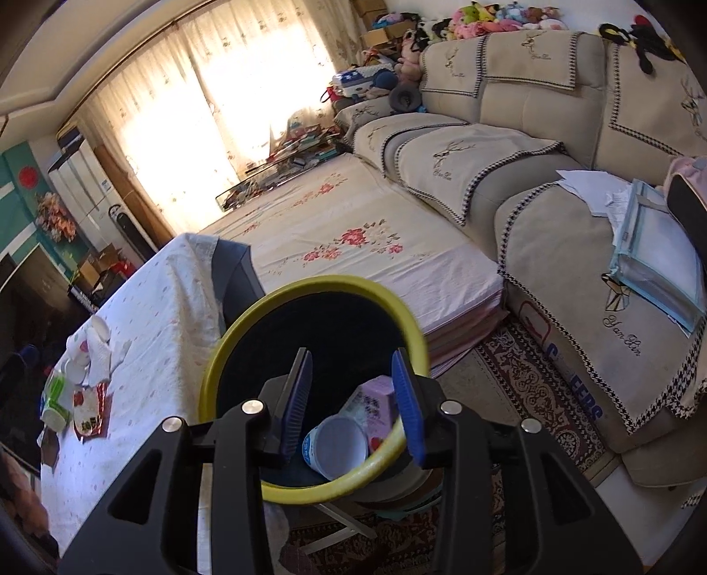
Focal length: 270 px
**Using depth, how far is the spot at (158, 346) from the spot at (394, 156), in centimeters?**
131.9 cm

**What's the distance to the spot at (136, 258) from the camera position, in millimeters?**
1991 mm

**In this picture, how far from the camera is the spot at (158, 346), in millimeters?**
253 mm

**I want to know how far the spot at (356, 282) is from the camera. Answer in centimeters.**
27.8 cm

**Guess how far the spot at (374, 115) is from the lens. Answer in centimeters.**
166.5 cm

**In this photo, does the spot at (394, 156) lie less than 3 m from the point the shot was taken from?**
yes

